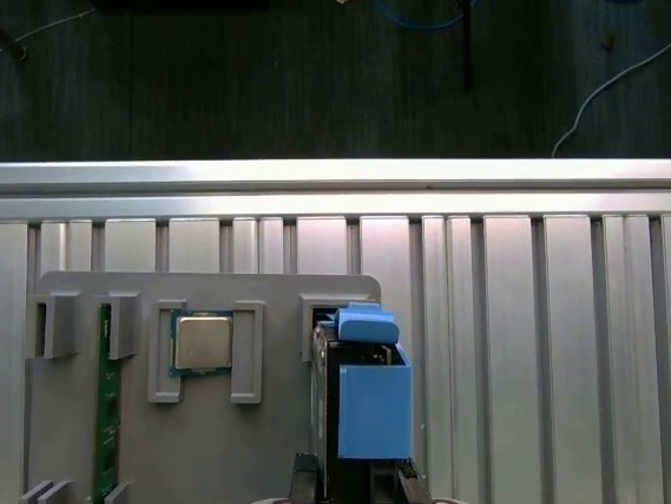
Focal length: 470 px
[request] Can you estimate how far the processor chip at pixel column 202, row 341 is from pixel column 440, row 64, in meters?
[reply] 1.093 metres.
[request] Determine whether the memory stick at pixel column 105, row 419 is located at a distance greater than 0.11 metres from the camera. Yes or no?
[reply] Yes.
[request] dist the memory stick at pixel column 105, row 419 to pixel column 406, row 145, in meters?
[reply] 1.006 metres.
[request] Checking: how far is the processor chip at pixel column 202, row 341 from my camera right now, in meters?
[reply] 0.266 metres.
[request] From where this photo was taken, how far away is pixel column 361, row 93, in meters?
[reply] 1.154 metres.
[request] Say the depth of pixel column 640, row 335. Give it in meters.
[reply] 0.301 metres.
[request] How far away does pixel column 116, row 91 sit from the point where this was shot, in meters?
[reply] 1.134 metres.
